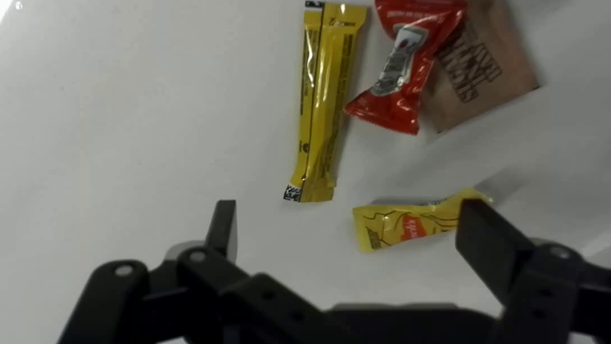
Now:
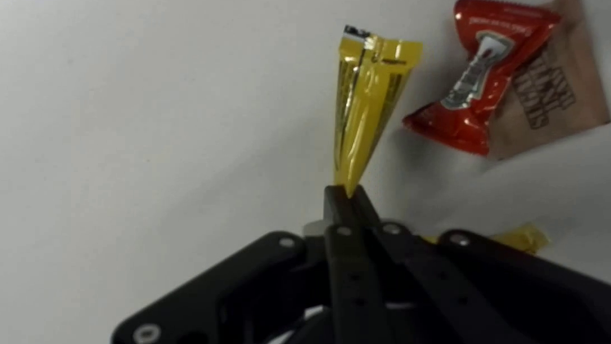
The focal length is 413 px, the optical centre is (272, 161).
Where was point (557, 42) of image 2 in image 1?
[475, 20]
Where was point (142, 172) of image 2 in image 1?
[133, 173]
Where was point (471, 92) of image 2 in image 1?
[400, 77]
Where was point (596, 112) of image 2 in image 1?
[524, 80]
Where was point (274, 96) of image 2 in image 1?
[230, 97]
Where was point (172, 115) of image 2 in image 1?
[148, 122]
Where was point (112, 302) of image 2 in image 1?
hidden
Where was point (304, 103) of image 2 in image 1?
[257, 100]
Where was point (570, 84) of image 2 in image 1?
[494, 57]
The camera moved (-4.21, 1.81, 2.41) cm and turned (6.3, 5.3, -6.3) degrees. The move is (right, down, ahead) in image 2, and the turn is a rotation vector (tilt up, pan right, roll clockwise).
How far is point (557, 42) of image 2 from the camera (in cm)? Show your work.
Same point in image 1: (475, 20)
Lens distortion: small
Corrected for the turn = (475, 20) rotated by (-6.3, -5.3, 6.3) degrees = (436, 93)
Disparity in x = 436 - 557 = -121 px
Pixels from centre = 436 - 272 = 164 px
Depth = (focal length × move right - pixels from centre × move ahead) / disparity = (413 × (-4.21) - 164 × 2.41) / (-121) = (-1738.73 - 395.24) / (-121) = -2133.97 / (-121) = 17.6 cm
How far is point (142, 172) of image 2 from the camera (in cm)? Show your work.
Same point in image 1: (133, 173)
Lens distortion: small
Corrected for the turn = (133, 173) rotated by (-6.3, -5.3, 6.3) degrees = (85, 202)
Disparity in x = 85 - 142 = -57 px
Pixels from centre = 85 - 272 = -187 px
Depth = (focal length × move right - pixels from centre × move ahead) / disparity = (413 × (-4.21) - (-187) × 2.41) / (-57) = (-1738.73 - (-450.67)) / (-57) = -1288.06 / (-57) = 22.6 cm
